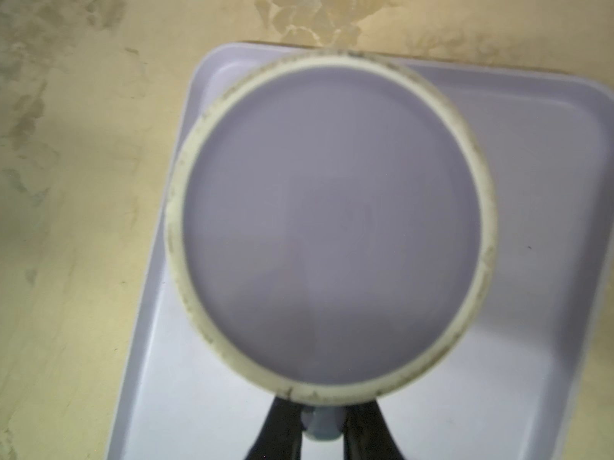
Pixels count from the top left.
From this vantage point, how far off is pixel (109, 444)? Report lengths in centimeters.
Around 21.1 cm.

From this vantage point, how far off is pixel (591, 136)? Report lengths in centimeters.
Around 12.7 cm.

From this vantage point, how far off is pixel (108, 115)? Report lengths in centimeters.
Around 24.2 cm.

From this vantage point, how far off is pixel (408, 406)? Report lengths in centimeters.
Around 15.4 cm.

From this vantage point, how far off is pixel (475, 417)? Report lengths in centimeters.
Around 14.2 cm.

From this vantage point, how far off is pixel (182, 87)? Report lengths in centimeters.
Around 21.8 cm.

